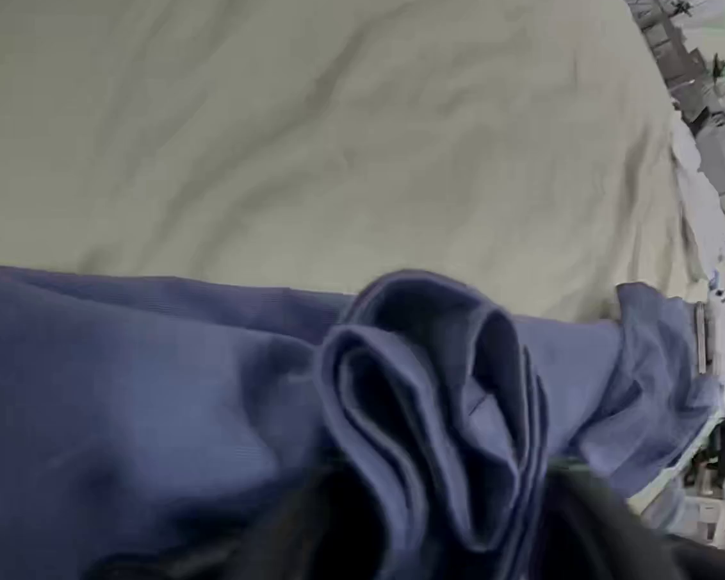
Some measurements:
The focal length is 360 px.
Is it the surface at <643, 218> or the surface at <508, 260> that's closer to the camera?
[A] the surface at <643, 218>
[B] the surface at <508, 260>
-> B
Is it the surface at <554, 25> or the surface at <329, 250> that's closer to the camera?
[A] the surface at <554, 25>
[B] the surface at <329, 250>
-> B
Is it the surface at <410, 51> or the surface at <252, 231> that's closer to the camera?
[A] the surface at <410, 51>
[B] the surface at <252, 231>
-> B
Along the viewing direction, how far away is the surface at <307, 235>?
[A] 118 millimetres
[B] 71 millimetres
[C] 327 millimetres
[D] 196 millimetres
-> A
How much distance lies between the surface at <508, 260> and the surface at <252, 231>, point to point?
[A] 384 millimetres
[B] 176 millimetres
[C] 119 millimetres
[D] 260 millimetres
-> C
What is the direct line distance between the surface at <410, 51> and the surface at <643, 218>?
[A] 137 millimetres
[B] 32 millimetres
[C] 67 millimetres
[D] 282 millimetres
-> D
